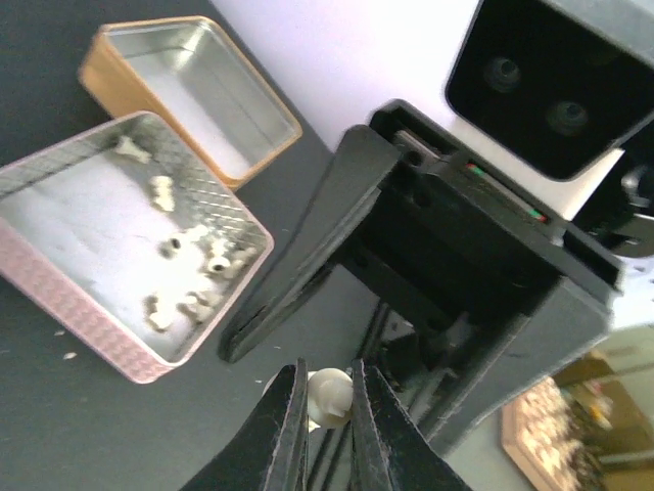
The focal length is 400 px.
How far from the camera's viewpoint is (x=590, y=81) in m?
0.086

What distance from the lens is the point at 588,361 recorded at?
2601 millimetres

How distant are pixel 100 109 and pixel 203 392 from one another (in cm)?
28.3

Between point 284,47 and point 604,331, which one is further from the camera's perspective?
point 284,47

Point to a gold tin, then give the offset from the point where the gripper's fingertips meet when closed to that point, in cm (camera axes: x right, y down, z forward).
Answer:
(97, 77), offset (-21.7, -19.2, 27.5)

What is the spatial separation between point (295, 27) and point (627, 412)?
10.273 feet

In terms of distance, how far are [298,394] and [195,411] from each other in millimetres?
285

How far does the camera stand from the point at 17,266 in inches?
10.21

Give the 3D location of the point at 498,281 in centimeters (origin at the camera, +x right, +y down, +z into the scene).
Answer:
(5.7, 1.1, 13.3)

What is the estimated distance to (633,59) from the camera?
0.079 meters

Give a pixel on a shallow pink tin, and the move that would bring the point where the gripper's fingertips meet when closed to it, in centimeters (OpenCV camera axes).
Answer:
(61, 297), offset (-17.8, 0.0, 16.8)

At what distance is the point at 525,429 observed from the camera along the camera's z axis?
687 mm

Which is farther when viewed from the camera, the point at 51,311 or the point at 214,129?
the point at 214,129

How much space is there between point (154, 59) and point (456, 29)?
0.419 meters

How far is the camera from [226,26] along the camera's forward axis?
655 millimetres

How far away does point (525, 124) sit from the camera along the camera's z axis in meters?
0.107

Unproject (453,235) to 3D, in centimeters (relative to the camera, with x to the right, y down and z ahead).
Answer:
(4.1, -0.4, 13.3)

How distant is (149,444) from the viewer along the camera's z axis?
0.287 meters

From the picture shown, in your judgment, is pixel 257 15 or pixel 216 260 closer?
pixel 216 260
